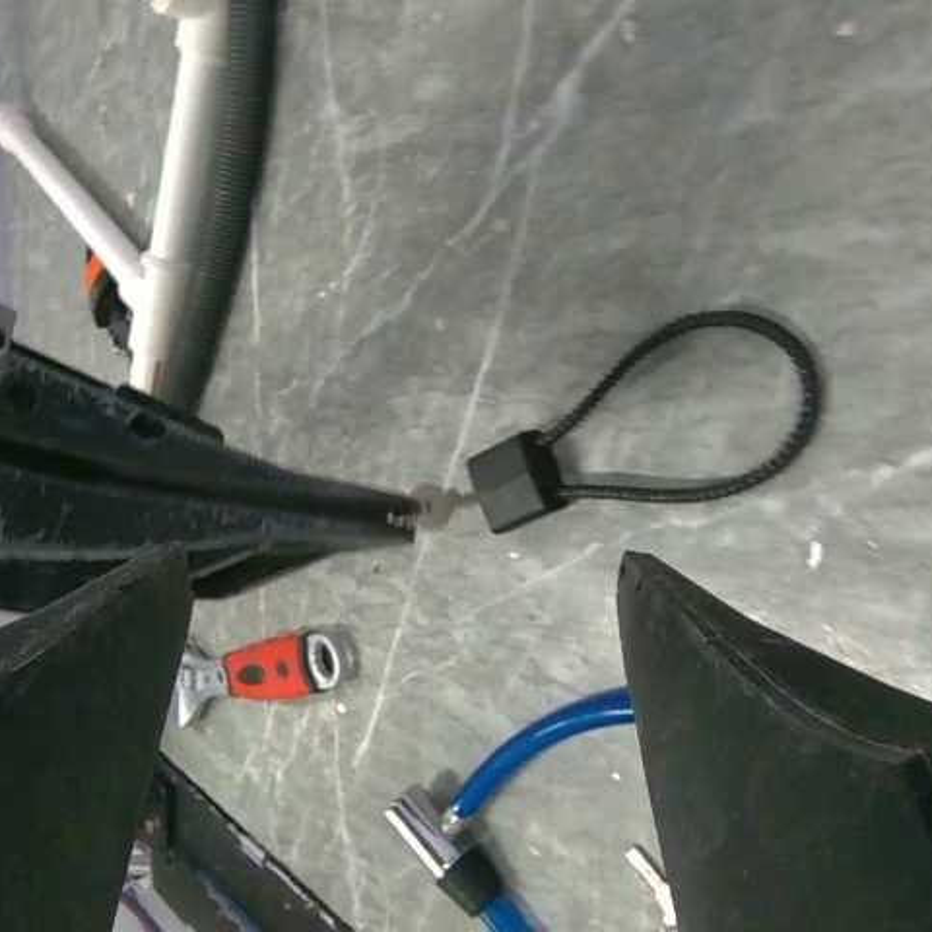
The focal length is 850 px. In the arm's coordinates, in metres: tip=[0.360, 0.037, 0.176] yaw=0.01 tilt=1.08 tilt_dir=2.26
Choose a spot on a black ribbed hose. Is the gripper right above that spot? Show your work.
Black ribbed hose: pixel (249, 111)
Spot straight below the gripper: (828, 485)
Offset right in the image ≈ -0.314 m
Offset up in the image ≈ 0.174 m
Image right, in the arm's axes = (cos(yaw), sin(yaw)) = (cos(0.01), sin(0.01)) = (1.000, 0.010)
Image up, in the arm's axes = (-sin(yaw), cos(yaw)) = (-0.010, 1.000)
Move = offset right · image right + offset up · image up = -0.314 · (1.000, 0.010) + 0.174 · (-0.010, 1.000) = (-0.316, 0.171) m
New position = tip + move = (0.360, 0.037) + (-0.316, 0.171) = (0.044, 0.208) m
Distance to move = √((-0.316)² + 0.171²) = 0.359 m
Lined up (within 0.02 m)? 0.359 ≥ 0.02, so no
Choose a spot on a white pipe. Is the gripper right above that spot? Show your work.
White pipe: pixel (197, 101)
Spot straight below the gripper: (828, 485)
Offset right in the image ≈ -0.355 m
Offset up in the image ≈ 0.187 m
Image right, in the arm's axes = (cos(yaw), sin(yaw)) = (cos(0.01), sin(0.01)) = (1.000, 0.010)
Image up, in the arm's axes = (-sin(yaw), cos(yaw)) = (-0.010, 1.000)
Move = offset right · image right + offset up · image up = -0.355 · (1.000, 0.010) + 0.187 · (-0.010, 1.000) = (-0.357, 0.183) m
New position = tip + move = (0.360, 0.037) + (-0.357, 0.183) = (0.003, 0.220) m
Distance to move = √((-0.357)² + 0.183²) = 0.401 m
Lined up (within 0.02 m)? 0.401 ≥ 0.02, so no
